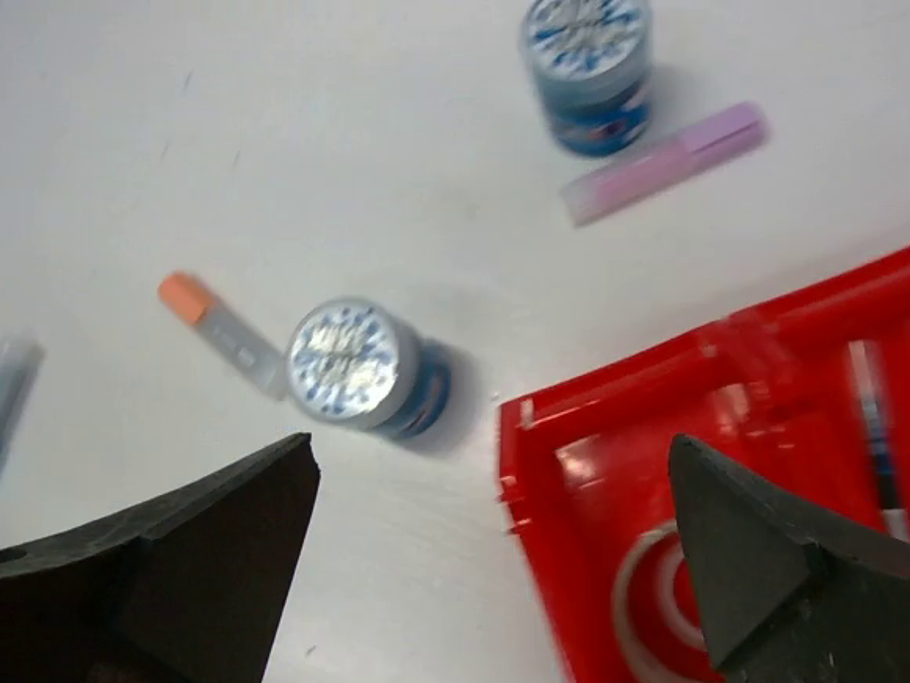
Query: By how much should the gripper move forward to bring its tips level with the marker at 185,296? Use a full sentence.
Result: Along the tool axis, the marker at 185,296 sits beyond the tool tip by 0.205m.
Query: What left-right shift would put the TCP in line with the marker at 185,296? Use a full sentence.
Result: The lateral shift required before the jaws line up with the marker at 185,296 is 0.207m to the left.
